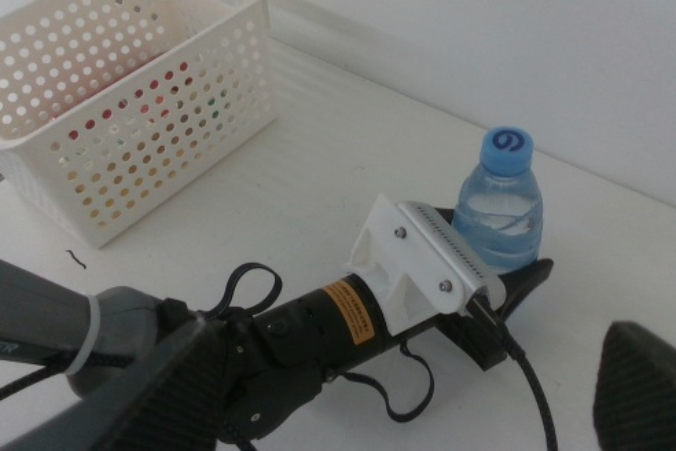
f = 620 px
Along the tool's pointing axis, how far past the tip is the basket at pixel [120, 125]?
approximately 0.385 metres
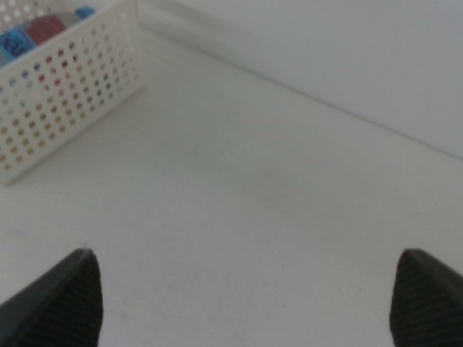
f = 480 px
Along the tool's pointing axis, how far past the tip is the basket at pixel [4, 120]?
approximately 0.379 metres
